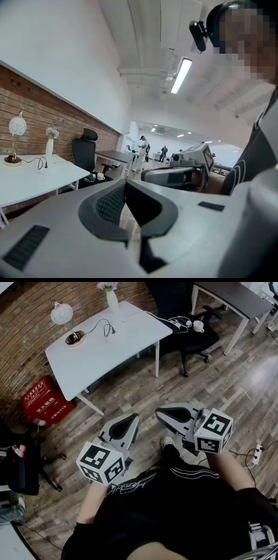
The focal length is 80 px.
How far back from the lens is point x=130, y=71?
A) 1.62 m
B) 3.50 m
A)

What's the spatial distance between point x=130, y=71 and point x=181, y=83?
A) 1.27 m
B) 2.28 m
A)

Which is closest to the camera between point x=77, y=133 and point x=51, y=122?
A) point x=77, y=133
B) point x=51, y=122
B)

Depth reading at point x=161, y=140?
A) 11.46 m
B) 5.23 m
B)

